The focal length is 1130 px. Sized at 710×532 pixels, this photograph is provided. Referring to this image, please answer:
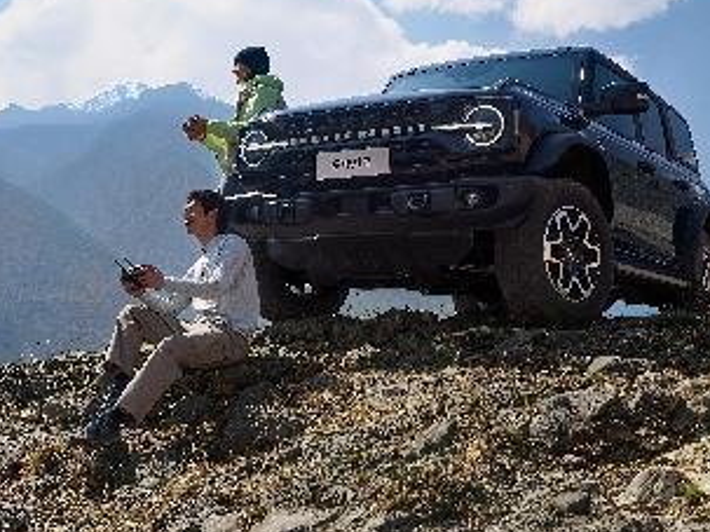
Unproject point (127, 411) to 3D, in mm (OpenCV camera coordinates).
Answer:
(-1205, 768, 5988)

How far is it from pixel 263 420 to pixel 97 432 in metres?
0.93

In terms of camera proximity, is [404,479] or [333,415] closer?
[404,479]

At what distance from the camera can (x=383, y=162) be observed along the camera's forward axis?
6.88m

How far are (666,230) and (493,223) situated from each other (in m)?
3.14

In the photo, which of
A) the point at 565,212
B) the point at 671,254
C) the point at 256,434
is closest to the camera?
the point at 256,434

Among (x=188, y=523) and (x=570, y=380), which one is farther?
(x=570, y=380)

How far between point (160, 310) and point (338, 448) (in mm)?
1921

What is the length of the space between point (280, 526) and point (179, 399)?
207 cm

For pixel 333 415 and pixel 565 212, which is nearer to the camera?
pixel 333 415

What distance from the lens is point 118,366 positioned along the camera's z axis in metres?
6.47

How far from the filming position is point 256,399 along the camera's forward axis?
6105 mm

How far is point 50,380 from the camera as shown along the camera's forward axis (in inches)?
300

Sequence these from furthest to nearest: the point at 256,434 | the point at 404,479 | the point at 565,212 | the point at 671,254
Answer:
the point at 671,254 > the point at 565,212 > the point at 256,434 > the point at 404,479

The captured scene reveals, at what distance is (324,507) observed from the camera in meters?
4.55

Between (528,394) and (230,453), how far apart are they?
1.46 metres

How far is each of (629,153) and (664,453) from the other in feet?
13.8

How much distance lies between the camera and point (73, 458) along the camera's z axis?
5.91 meters

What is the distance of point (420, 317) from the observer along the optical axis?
765cm

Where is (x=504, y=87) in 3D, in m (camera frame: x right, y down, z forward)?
(0.91, -1.09, 6.94)

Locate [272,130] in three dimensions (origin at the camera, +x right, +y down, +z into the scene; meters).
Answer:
(-0.54, -0.90, 7.46)

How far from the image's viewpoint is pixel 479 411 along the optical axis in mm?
5230

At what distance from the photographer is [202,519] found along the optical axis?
4.79 metres
